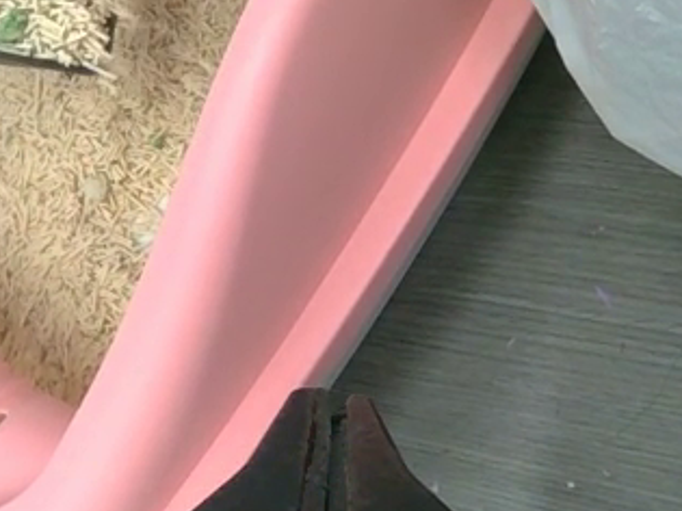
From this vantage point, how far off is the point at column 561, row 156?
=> 13.1 inches
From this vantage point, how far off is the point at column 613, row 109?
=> 6.9 inches
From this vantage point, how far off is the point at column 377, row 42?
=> 9.2 inches
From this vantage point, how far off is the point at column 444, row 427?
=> 12.6 inches
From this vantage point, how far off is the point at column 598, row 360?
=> 12.1 inches
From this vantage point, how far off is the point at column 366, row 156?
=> 9.8 inches
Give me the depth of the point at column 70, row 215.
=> 15.0 inches
